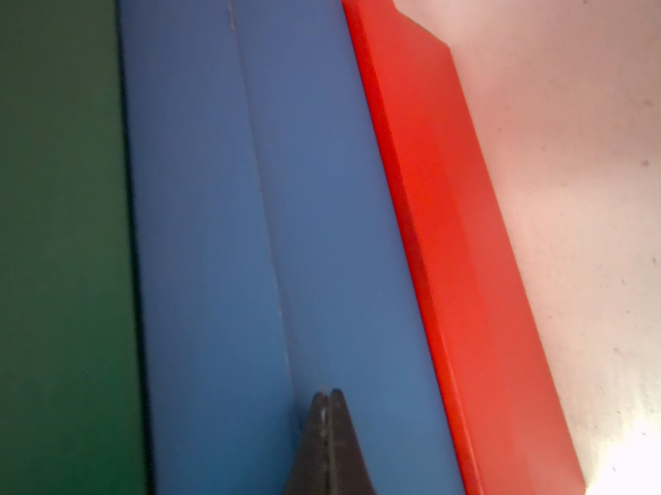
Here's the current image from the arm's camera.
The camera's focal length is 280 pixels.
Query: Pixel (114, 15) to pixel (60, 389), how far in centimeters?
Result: Straight-line distance, pixel (114, 15) to pixel (60, 389): 9.2cm.
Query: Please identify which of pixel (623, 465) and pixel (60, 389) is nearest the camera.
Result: Of pixel (623, 465) and pixel (60, 389), the lower depth value goes to pixel (60, 389).
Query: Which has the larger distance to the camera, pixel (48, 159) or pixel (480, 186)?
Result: For pixel (48, 159) versus pixel (480, 186), the deeper object is pixel (480, 186).
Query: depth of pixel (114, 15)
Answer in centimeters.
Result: The distance between the lens and pixel (114, 15) is 8.0cm.
